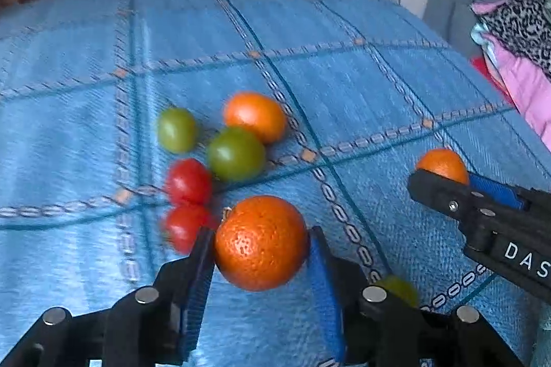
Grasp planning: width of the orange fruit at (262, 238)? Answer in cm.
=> I'd put it at 3.4 centimetres.
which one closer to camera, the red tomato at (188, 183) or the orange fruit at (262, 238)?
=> It looks like the orange fruit is nearer.
